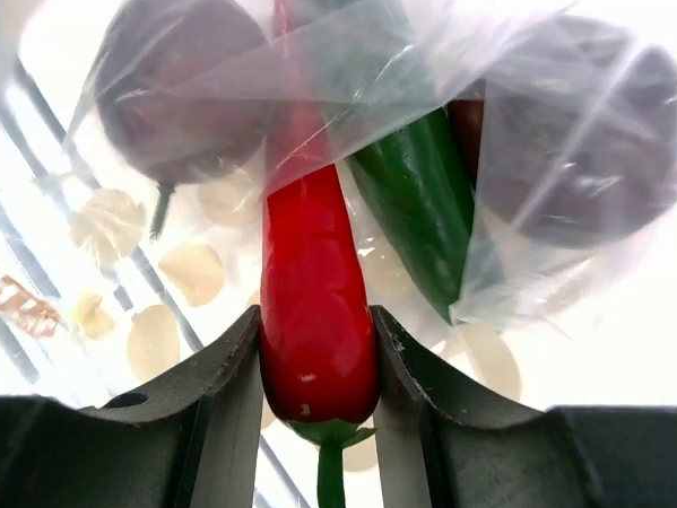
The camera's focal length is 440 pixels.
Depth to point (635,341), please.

0.209 meters

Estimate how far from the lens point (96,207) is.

0.209 meters

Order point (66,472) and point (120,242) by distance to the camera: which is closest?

point (66,472)

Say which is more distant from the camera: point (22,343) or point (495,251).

point (22,343)

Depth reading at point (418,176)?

0.161 meters

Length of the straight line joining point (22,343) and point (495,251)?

0.225 meters

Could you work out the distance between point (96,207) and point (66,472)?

0.199 meters

